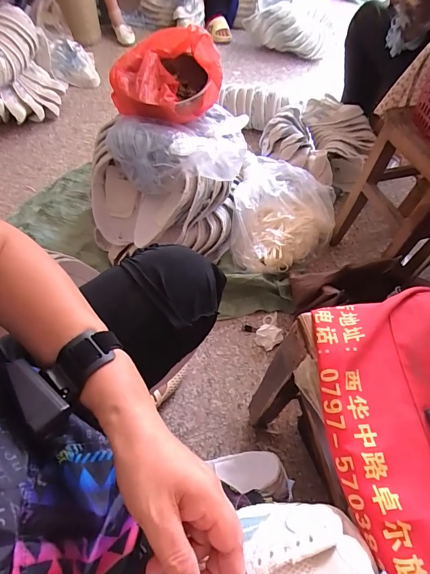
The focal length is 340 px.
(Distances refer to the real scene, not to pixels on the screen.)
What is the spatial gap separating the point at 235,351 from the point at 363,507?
57.2 cm

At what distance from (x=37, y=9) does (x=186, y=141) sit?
3.101 feet

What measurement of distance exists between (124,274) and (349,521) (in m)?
0.362

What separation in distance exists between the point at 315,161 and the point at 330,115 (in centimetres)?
24.7

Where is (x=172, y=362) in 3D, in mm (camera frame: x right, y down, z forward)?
(-60, 109, 491)

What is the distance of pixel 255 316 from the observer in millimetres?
923

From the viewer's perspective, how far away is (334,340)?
0.375 meters

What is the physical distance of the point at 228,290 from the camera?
0.944 meters

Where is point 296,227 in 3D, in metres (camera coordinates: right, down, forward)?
(0.232, -0.170, 0.975)

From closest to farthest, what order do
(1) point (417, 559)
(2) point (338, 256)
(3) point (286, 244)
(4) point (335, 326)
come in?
(1) point (417, 559) → (4) point (335, 326) → (3) point (286, 244) → (2) point (338, 256)

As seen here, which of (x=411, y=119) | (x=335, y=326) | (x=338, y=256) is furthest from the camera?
(x=338, y=256)

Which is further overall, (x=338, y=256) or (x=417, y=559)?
(x=338, y=256)

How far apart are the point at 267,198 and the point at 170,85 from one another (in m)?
0.389

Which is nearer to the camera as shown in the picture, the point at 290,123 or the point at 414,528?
the point at 414,528

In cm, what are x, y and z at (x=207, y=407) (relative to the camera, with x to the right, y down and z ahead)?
(-1.8, 28.1, 79.3)

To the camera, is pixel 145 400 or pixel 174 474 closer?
pixel 174 474

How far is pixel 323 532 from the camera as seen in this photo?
0.277 meters

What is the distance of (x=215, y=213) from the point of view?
0.894 meters

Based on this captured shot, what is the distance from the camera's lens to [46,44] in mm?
1205

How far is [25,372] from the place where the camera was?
283 mm

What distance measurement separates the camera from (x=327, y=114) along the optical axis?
4.017 ft

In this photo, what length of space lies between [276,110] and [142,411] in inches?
59.38

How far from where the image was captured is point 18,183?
3.628 ft
